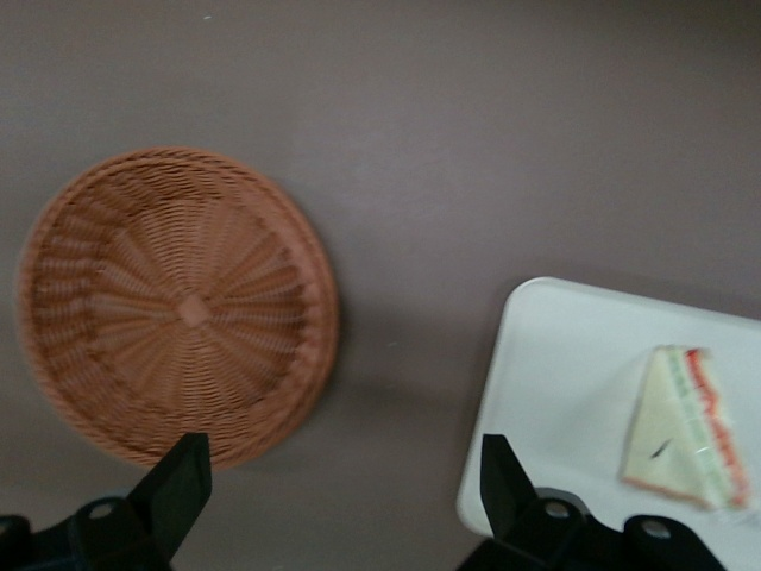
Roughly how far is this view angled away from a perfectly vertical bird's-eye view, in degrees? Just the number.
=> 6
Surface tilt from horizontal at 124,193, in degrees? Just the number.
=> 56
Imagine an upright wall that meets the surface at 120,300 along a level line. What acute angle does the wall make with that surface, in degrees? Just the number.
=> 89
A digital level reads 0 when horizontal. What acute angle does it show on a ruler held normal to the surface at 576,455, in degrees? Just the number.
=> 90
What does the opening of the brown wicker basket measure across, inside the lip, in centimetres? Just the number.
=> 27
